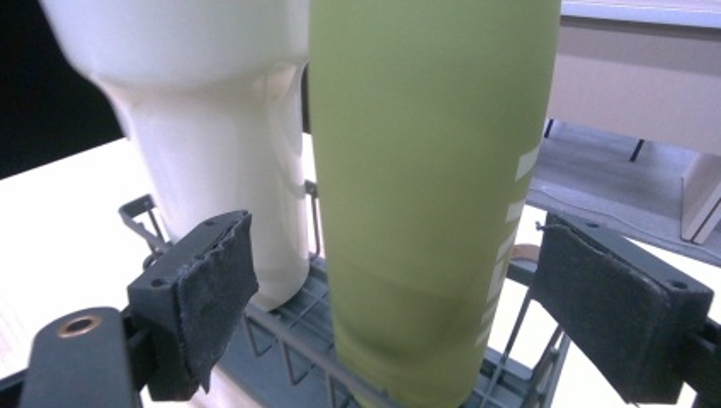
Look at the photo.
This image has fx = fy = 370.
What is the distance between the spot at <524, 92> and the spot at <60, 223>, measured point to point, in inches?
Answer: Straight line: 17.3 inches.
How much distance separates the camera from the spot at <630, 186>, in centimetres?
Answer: The camera is 164.2 centimetres from the spot at <630, 186>.
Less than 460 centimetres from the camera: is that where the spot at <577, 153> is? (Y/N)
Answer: Y
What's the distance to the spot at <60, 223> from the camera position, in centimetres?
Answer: 36.5 centimetres.
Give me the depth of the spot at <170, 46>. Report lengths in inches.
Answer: Depth: 5.1 inches.
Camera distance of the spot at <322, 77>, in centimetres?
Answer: Approximately 10.4 centimetres.
